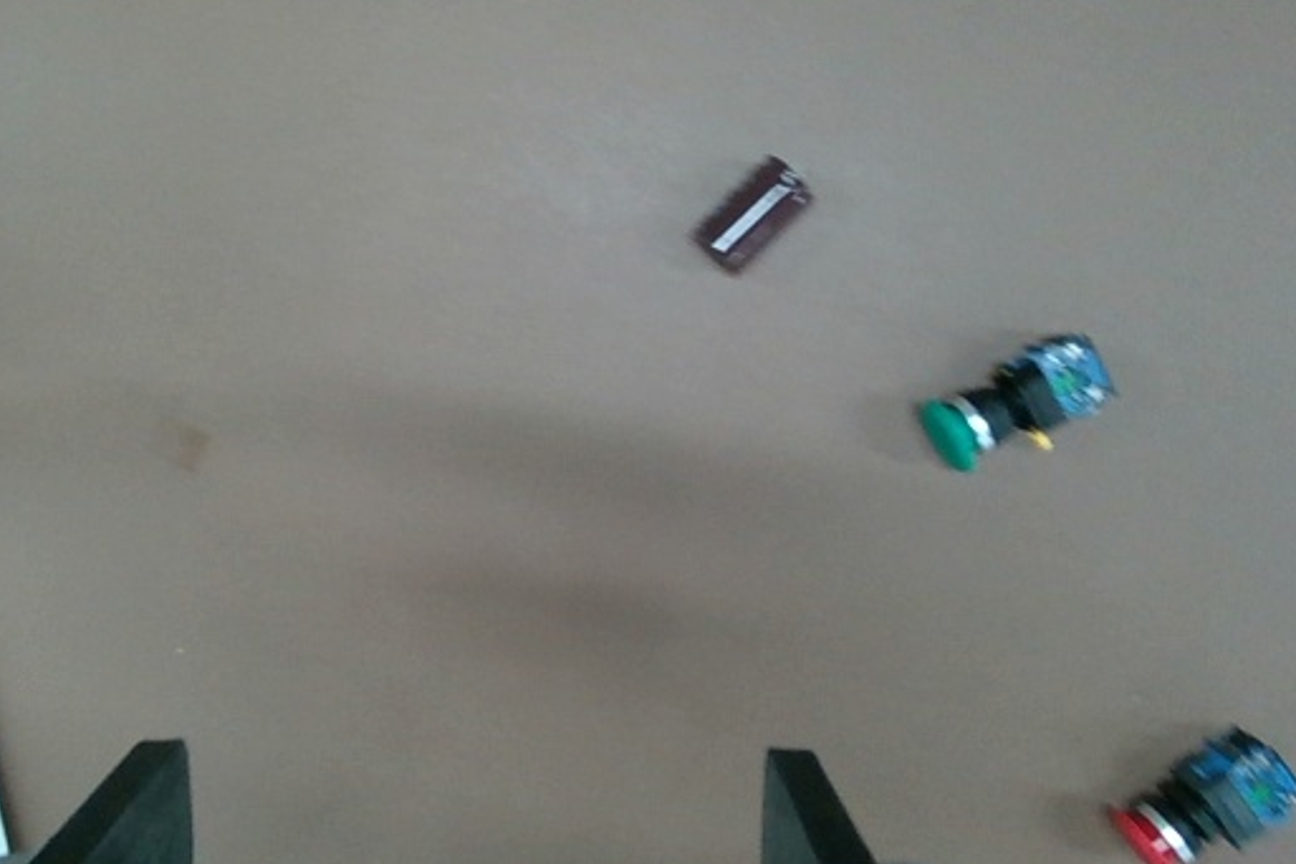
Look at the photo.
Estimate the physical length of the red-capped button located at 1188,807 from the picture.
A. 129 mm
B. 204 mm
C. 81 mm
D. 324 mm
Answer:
C
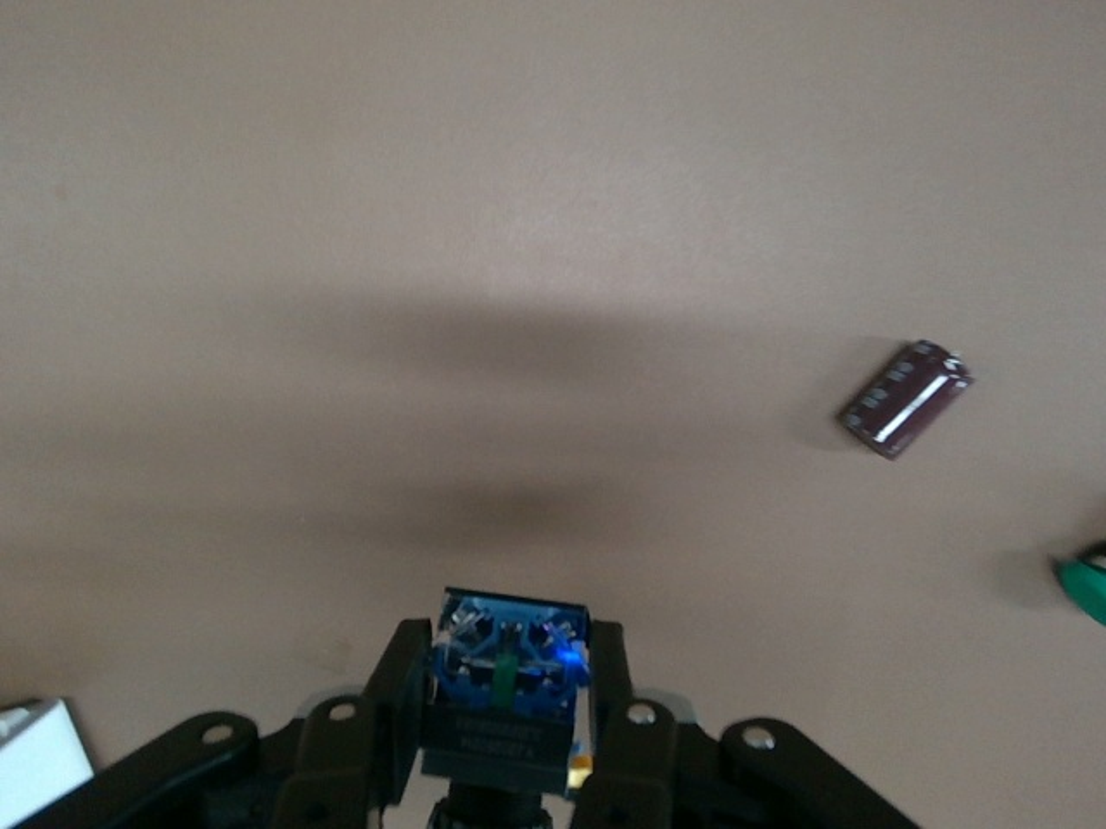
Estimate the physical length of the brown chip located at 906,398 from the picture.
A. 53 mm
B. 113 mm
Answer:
A
